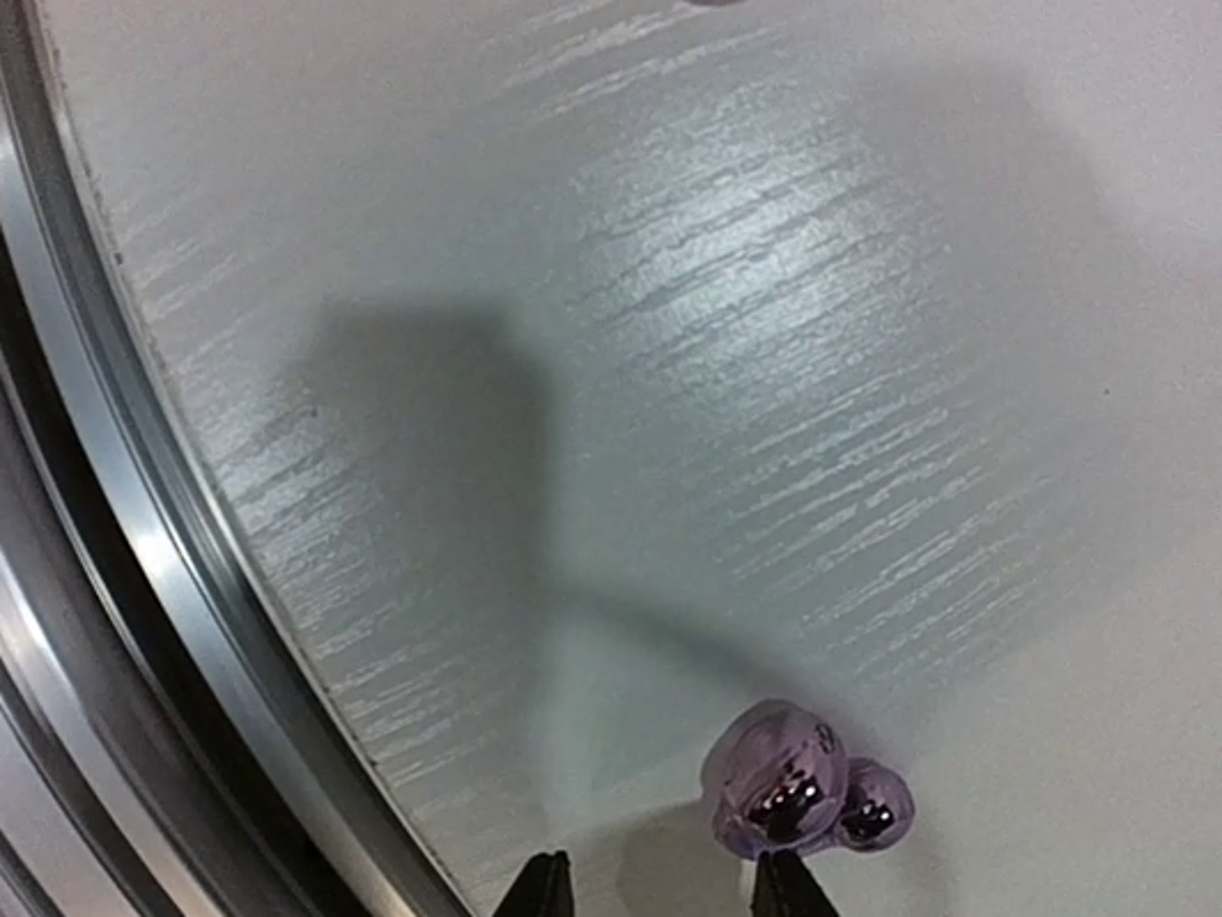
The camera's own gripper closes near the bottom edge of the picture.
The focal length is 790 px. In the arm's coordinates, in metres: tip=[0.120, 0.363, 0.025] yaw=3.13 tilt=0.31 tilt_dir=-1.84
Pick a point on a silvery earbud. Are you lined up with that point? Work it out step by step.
Silvery earbud: pixel (800, 789)
Where the gripper would land: (653, 825)
Gap right in the picture ≈ 0.019 m
Gap up in the picture ≈ 0.011 m
Picture right, in the arm's axes = (cos(yaw), sin(yaw)) = (cos(3.13), sin(3.13)) = (-1.000, 0.012)
Picture up, in the arm's axes = (-sin(yaw), cos(yaw)) = (-0.012, -1.000)
Move = gap right * picture right + gap up * picture up = 0.019 * (-1.000, 0.012) + 0.011 * (-0.012, -1.000) = (-0.019, -0.011) m
New position = tip + move = (0.120, 0.363) + (-0.019, -0.011) = (0.101, 0.352) m
Length of the move = sqrt((-0.019)^2 + (-0.011)^2) = 0.022 m
Lined up (within 0.02 m)? 0.022 >= 0.02, so no
